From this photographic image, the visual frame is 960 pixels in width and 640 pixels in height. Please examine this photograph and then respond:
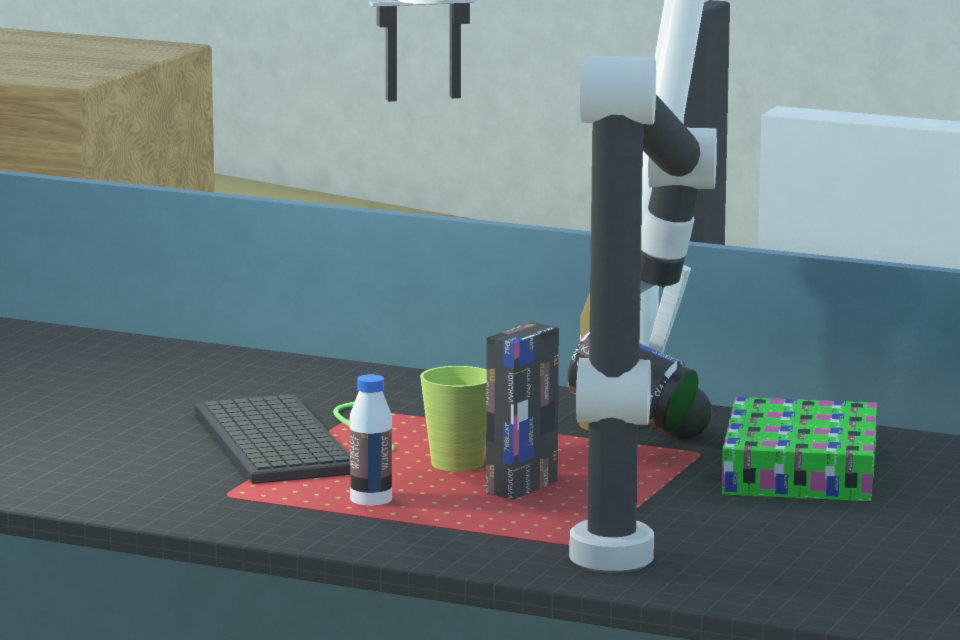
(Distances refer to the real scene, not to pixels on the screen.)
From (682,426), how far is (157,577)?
110.2 centimetres

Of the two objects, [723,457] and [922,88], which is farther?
[922,88]

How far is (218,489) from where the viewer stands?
12.368ft

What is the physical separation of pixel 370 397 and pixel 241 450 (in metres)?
0.248

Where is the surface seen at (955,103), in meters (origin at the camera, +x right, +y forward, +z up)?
(1.058, 7.232, 0.482)

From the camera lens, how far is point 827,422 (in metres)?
3.840

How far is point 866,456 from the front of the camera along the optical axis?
12.195ft

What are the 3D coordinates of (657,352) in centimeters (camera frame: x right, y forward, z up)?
(21.0, 385.1, -3.8)

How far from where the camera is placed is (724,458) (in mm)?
3741

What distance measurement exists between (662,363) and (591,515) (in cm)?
37.3

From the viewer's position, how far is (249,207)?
452.6cm

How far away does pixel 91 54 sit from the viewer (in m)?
6.331

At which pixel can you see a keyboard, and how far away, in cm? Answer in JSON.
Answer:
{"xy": [274, 438], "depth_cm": 390.1}

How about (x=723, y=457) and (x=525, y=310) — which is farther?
(x=525, y=310)

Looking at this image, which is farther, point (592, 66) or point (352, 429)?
point (352, 429)

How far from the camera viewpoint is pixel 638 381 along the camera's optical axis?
3449 millimetres

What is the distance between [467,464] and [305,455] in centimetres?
19.1

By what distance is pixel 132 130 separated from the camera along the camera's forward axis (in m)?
6.182
